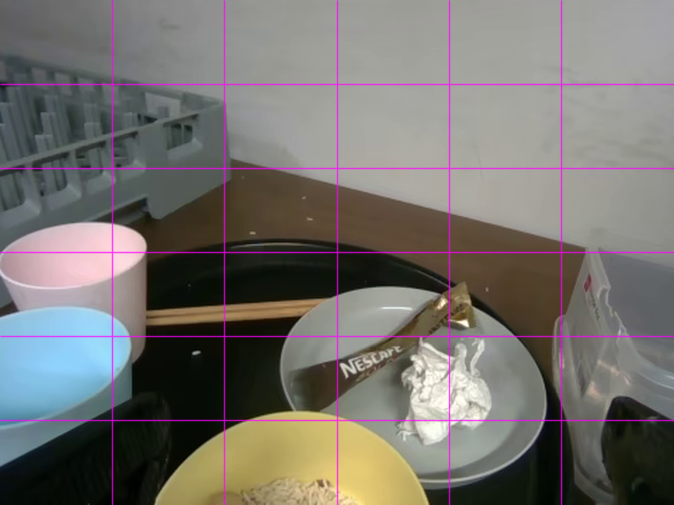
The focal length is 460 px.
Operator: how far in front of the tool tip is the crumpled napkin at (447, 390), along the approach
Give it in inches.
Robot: 6.4
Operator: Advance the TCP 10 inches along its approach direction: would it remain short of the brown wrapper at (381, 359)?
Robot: No
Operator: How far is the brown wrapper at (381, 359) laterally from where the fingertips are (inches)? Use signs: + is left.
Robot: 0.1
